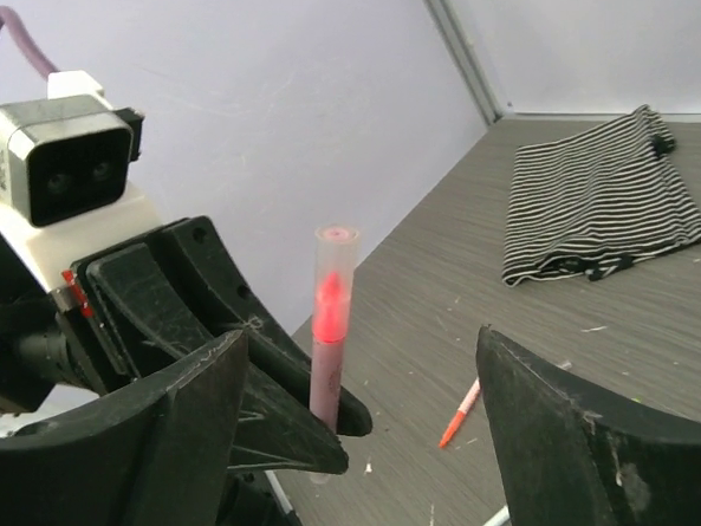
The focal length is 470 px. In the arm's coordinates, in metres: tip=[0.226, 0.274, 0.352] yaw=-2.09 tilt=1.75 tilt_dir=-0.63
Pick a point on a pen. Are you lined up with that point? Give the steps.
Pen: at (498, 520)
Spot straight below the gripper: below the picture
Offset right in the picture ~ -0.060 m
Offset up in the picture ~ 0.087 m
Picture right, in the arm's axes = (cos(yaw), sin(yaw)) = (cos(-2.09), sin(-2.09)) = (-0.496, -0.868)
Picture up, in the arm's axes = (-sin(yaw), cos(yaw)) = (0.868, -0.496)
Move = offset right * picture right + offset up * picture up = -0.060 * (-0.496, -0.868) + 0.087 * (0.868, -0.496) = (0.105, 0.009) m
New position = tip + move = (0.226, 0.274) + (0.105, 0.009) = (0.331, 0.283) m
Length of the move = sqrt(0.105**2 + 0.009**2) = 0.105 m
Lined up (within 0.02 m)? 0.105 >= 0.02, so no
